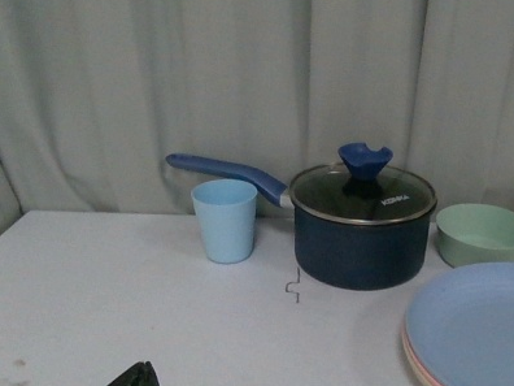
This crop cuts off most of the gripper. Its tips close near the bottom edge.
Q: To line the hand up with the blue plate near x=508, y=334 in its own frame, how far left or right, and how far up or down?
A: right 18.4 cm, down 24.5 cm
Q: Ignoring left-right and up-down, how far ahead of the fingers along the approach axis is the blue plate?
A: 32.0 cm
